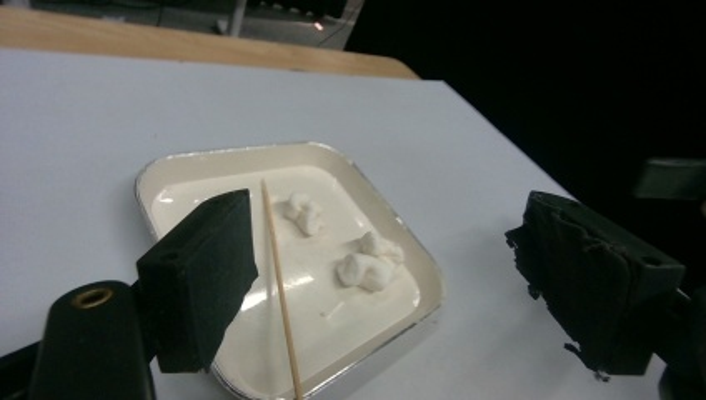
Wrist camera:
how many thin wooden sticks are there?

there's one thin wooden stick.

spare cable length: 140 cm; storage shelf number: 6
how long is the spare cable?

the spare cable is 140 cm long.

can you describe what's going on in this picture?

a cream-coloured tray with rounded corners sits on a white table, holding some small lumpy white pieces and a thin wooden stick. two dark gripper fingers reach in from the left and right. the background is mostly dark on the right, with a wooden edge along the far side.

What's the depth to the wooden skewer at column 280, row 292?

0.196m.

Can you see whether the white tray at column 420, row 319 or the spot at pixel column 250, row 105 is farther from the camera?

The spot at pixel column 250, row 105.

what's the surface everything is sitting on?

a white tabletop

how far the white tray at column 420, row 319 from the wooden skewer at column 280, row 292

0.080m.

